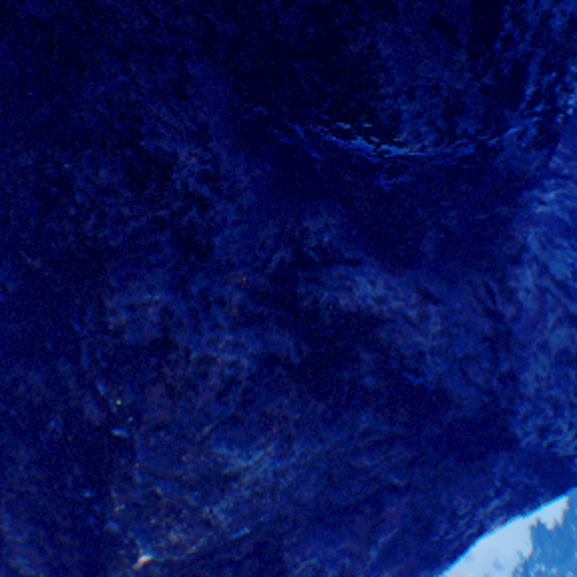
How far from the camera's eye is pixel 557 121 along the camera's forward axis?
3118 millimetres

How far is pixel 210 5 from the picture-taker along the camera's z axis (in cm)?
285

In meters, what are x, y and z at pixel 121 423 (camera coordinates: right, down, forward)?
(-0.82, 0.63, 3.35)

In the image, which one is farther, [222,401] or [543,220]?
[543,220]

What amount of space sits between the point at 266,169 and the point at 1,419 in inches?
81.0

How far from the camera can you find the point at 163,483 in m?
3.40

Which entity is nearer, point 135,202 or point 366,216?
point 135,202

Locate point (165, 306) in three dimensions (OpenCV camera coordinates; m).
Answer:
(-0.61, 0.06, 3.25)

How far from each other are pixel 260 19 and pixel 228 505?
2376mm

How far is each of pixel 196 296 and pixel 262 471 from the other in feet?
3.00

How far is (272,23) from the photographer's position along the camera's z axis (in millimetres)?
2870

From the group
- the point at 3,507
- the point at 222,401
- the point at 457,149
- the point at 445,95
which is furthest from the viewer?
the point at 3,507

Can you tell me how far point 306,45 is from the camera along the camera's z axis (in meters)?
2.85

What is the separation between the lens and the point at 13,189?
10.9 ft

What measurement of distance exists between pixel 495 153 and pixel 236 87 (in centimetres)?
136

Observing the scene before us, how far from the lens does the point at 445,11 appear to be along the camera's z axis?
8.68 ft

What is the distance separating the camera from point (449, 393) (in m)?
3.64

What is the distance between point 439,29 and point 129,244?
1788 millimetres

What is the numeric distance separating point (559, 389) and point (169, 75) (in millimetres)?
2802

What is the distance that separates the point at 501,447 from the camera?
12.8 ft

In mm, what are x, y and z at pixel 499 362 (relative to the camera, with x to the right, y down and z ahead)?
(1150, 369, 3672)

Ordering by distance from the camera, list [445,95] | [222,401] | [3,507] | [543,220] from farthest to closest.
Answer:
[543,220], [3,507], [222,401], [445,95]
